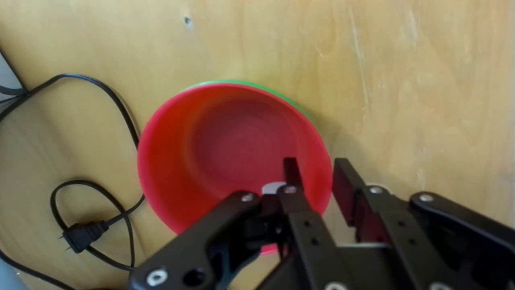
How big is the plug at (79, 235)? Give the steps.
Actual span ≈ 3.3 cm
Endpoints: (69, 244), (97, 222)
Span in the image = √((97 − 69)² + (244 − 222)²) = 36 px
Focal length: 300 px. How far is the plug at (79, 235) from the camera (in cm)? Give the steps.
Depth = focal length × actual span ÷ span in the image = 300 × 3.3 ÷ 36 = 27.5 cm
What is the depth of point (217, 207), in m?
0.11
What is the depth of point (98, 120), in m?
0.23
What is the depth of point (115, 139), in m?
0.24
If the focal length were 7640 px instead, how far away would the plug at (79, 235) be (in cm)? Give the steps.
Depth = focal length × actual span ÷ span in the image = 7640 × 3.3 ÷ 36 = 700.3 cm
